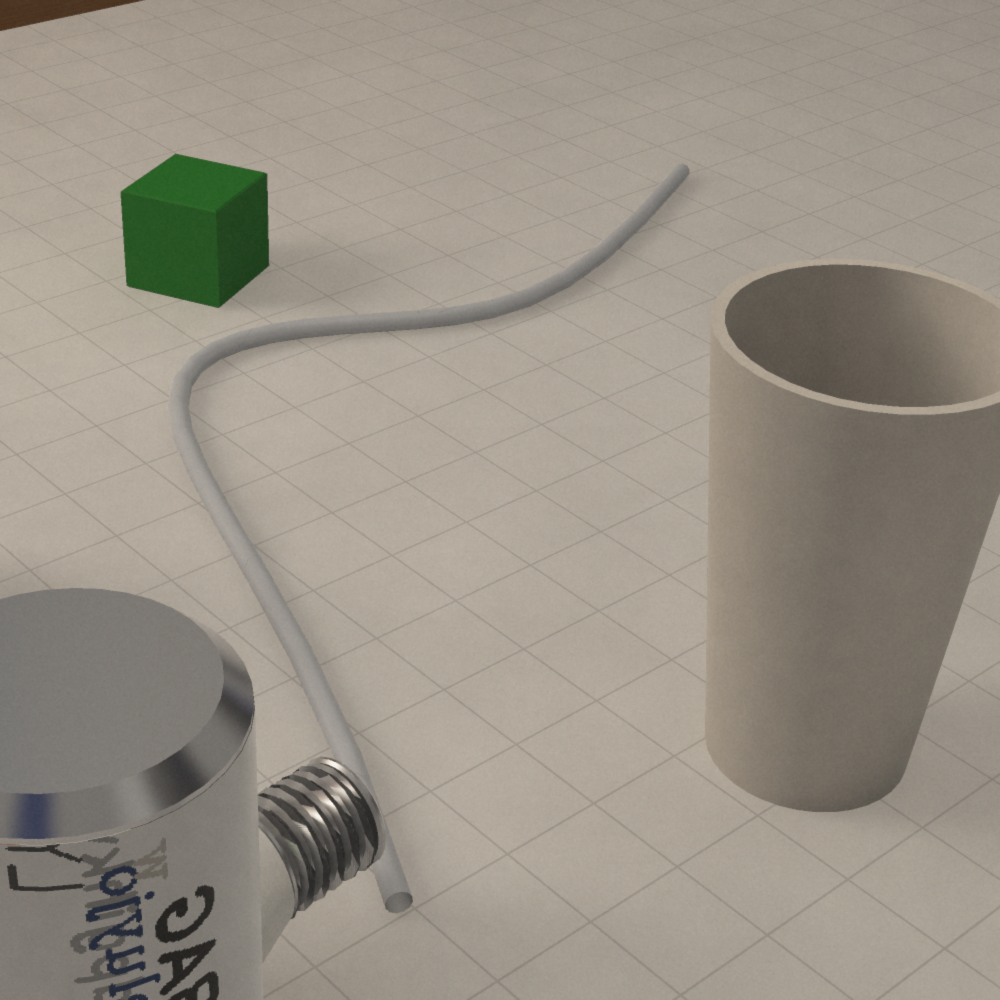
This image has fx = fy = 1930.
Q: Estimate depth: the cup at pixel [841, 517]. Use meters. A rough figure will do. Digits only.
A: 0.40
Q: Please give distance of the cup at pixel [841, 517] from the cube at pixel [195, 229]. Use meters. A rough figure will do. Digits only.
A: 0.31
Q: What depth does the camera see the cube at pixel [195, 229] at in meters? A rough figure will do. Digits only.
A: 0.63
